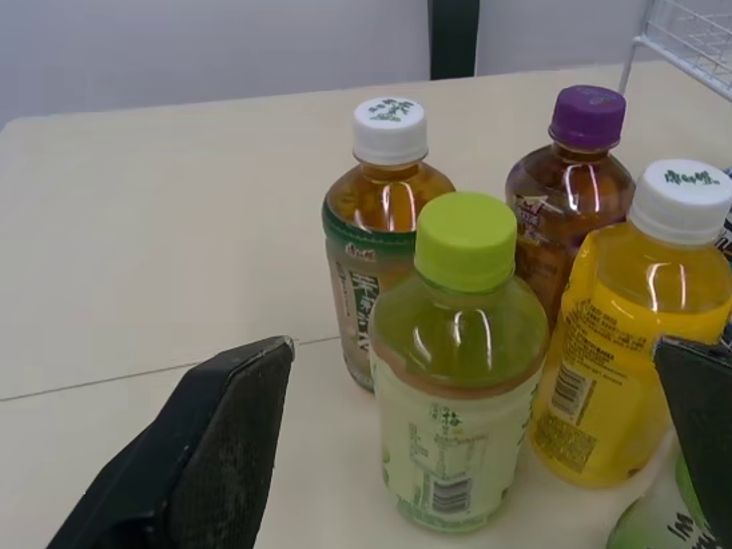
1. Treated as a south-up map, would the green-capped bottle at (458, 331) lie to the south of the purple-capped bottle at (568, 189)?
no
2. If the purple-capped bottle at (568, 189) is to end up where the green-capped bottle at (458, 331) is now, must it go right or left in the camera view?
left
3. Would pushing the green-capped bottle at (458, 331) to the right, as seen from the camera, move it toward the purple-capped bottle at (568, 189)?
yes
